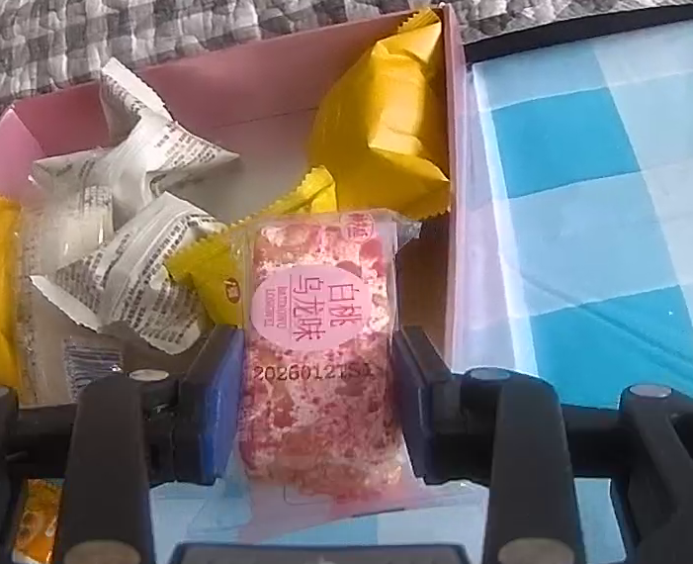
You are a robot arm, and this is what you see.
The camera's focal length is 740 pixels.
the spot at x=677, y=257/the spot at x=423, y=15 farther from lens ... the spot at x=423, y=15
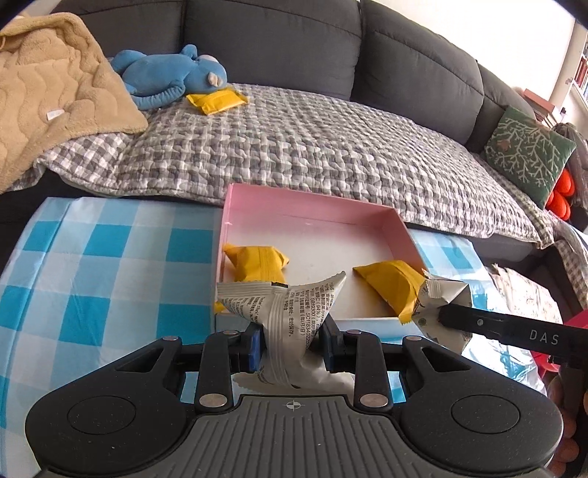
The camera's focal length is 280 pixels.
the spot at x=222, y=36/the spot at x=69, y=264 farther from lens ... the spot at x=222, y=36
